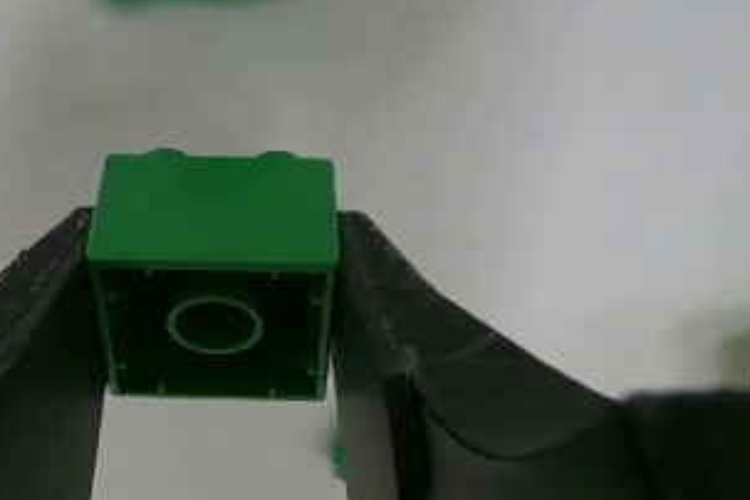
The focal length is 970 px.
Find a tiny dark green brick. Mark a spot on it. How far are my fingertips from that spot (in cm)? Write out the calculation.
Where the fingertips would meet: pixel (216, 231), depth ≈ 14.9 cm
Tiny dark green brick: pixel (211, 248), depth ≈ 12.0 cm
Forward = object depth − fingertip depth = 12.0 − 14.9 = -2.9 cm
Right of the fingertips ≈ 0.1 cm
Down from the fingertips ≈ -0.1 cm
Total distance = √(forward² + right² + down²) = √((-2.9)² + 0.1² + (-0.1)²) = 2.9 cm
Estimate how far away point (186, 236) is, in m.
0.12
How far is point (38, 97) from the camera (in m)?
0.17
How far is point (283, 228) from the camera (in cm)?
12.3
